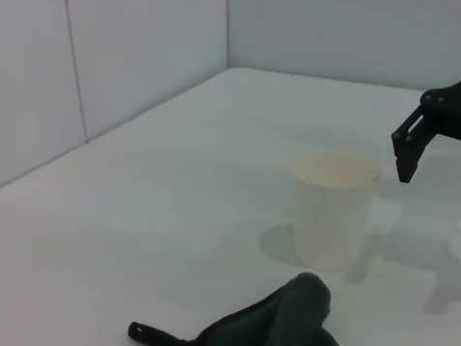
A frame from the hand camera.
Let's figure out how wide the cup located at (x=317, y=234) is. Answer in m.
0.058 metres.

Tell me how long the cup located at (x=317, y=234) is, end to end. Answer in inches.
3.9 inches.

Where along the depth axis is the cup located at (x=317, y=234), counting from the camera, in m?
0.457 metres.

